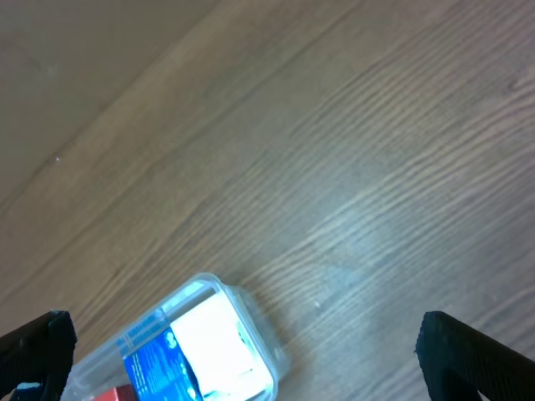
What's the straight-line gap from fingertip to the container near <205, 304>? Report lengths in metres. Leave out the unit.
0.322
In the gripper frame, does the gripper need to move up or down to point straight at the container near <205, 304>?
down
